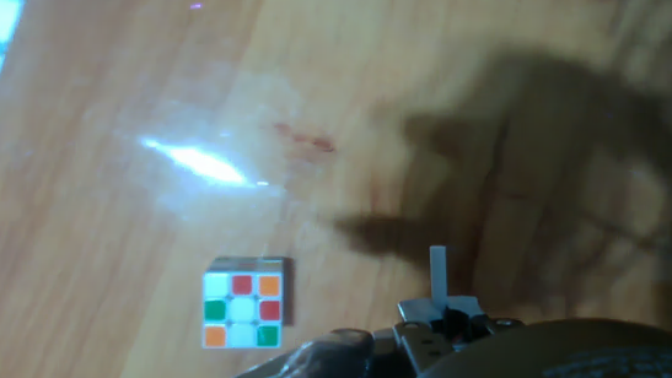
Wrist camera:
How far into the scene is the point at (64, 48), counting from the camera? Roughly is fine. about 17 inches
Tell me how far into the scene the point at (111, 156) sits, measured from the camera. Roughly is fine. about 17 inches
what depth is the point at (644, 194) at
Roughly is fine. about 19 inches
More than 40 inches between the camera and the point at (575, 172)? Yes or no? no
the camera and the point at (308, 209) less than 40 inches apart? Yes or no? yes
What is the depth value of the point at (75, 168)? Roughly is fine. about 17 inches
